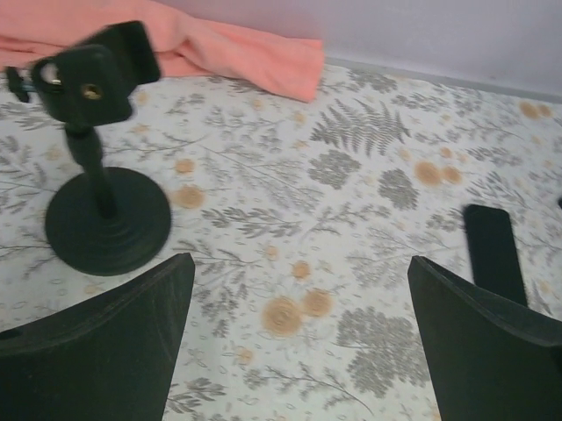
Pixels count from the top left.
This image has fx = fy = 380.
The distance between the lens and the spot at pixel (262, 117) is 0.487 m.
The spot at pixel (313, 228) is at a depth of 0.434 m.
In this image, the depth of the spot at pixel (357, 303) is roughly 0.405 m.
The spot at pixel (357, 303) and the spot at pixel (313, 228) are 0.097 m apart.
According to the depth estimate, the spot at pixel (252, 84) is 0.507 m from the camera.
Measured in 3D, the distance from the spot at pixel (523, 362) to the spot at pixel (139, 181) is 0.384 m.
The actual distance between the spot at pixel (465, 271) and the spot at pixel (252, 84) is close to 0.367 m.
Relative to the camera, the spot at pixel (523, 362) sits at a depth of 0.068 m.
